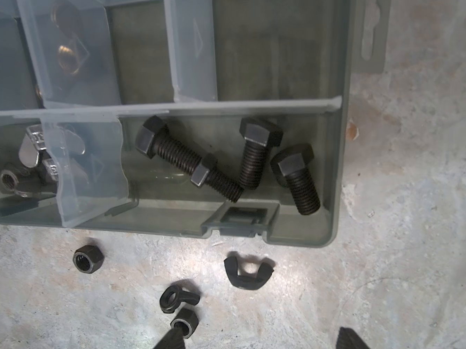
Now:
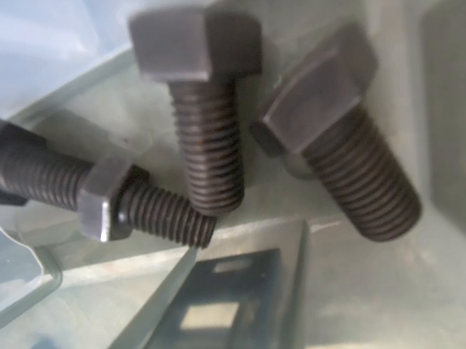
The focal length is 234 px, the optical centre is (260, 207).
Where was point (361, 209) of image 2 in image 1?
[300, 200]
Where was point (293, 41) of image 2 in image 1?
[291, 135]
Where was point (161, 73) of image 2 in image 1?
[251, 139]
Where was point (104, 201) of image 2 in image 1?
[207, 170]
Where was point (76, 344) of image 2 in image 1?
[117, 248]
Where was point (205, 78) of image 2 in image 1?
[264, 146]
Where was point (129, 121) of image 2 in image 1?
[214, 139]
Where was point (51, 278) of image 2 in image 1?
[131, 200]
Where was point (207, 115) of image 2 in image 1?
[257, 154]
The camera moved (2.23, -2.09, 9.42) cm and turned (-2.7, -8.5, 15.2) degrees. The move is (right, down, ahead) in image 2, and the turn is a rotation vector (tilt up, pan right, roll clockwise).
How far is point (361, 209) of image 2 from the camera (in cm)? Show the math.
In image 1: (300, 200)
Lens distortion: small
With the camera's turn undone = (300, 200) rotated by (2.7, 8.5, -15.2) degrees = (332, 173)
Disparity in y = 173 - 209 = -36 px
Pixels from centre = 173 - 207 = -34 px
Depth = (focal length · move down - pixels from centre · move ahead) / disparity = (234 · (-2.09) - (-34) · 9.42) / (-36) = (-489.06 - (-320.28)) / (-36) = -168.78 / (-36) = 4.7 cm
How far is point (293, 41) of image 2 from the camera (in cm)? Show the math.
In image 1: (291, 135)
Lens distortion: small, but non-square pixels can throw off triangulation
Estimated depth ≈ 5.8 cm
